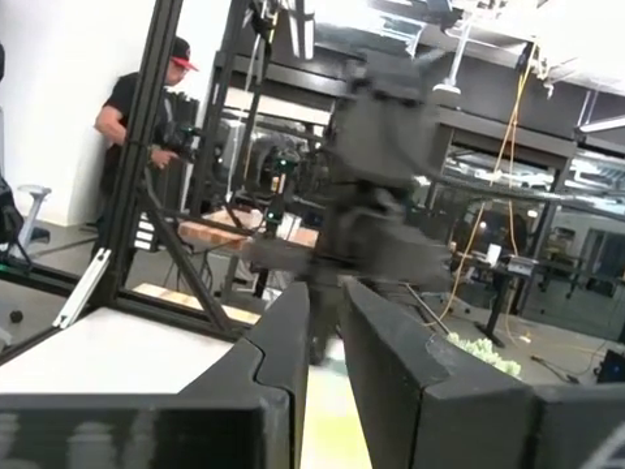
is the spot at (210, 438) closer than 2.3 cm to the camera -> No
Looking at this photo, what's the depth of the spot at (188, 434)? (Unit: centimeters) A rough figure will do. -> Close to 4 cm.
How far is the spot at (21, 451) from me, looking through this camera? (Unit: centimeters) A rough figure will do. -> Looks like 4 cm.
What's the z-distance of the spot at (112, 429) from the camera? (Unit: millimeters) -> The camera is 35 mm from the spot at (112, 429).
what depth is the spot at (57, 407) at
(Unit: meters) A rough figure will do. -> The spot at (57, 407) sits about 0.03 m away.
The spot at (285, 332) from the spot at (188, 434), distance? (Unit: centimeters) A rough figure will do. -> Looks like 4 cm.
